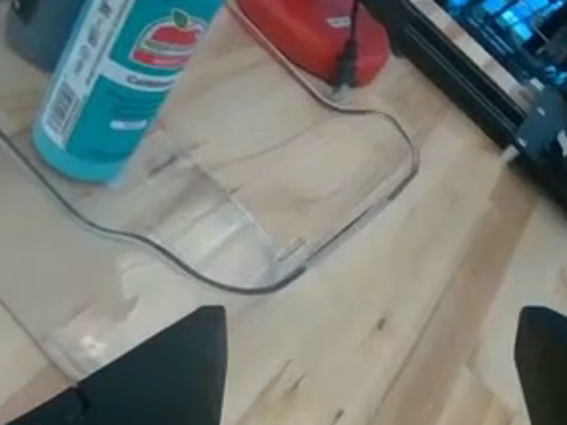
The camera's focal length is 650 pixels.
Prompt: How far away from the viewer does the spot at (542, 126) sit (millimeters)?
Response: Roughly 656 millimeters from the viewpoint.

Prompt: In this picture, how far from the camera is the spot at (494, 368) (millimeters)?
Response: Depth: 417 millimeters.

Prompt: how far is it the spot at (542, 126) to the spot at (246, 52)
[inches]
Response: 13.4 inches or so.

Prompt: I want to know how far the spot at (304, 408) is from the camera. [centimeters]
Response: Estimated at 32.0 centimeters.

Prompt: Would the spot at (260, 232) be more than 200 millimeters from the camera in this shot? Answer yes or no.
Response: yes

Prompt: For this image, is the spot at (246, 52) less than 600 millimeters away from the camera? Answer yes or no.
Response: yes

